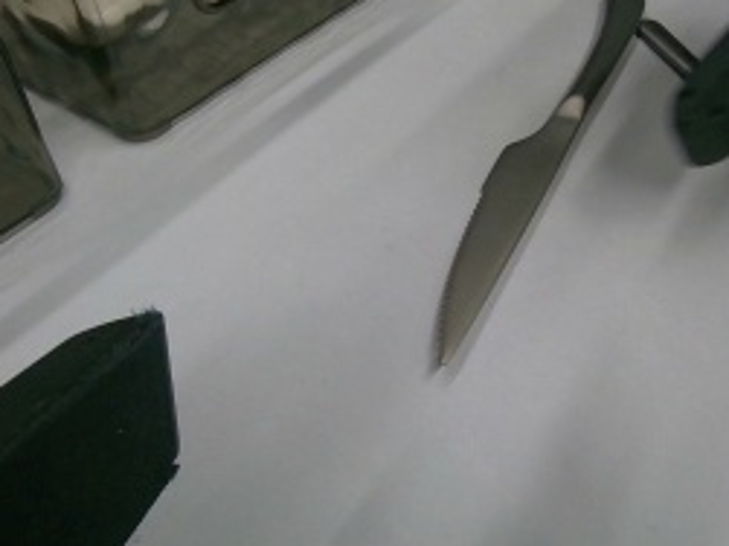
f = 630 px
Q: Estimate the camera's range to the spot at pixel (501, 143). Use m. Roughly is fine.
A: Looks like 0.22 m.
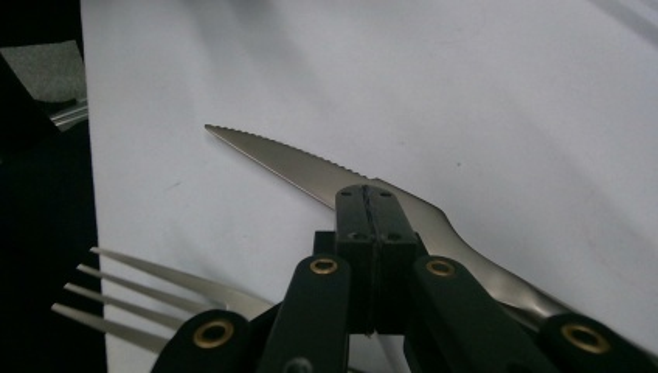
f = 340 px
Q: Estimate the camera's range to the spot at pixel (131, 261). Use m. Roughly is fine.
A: Looks like 0.12 m.
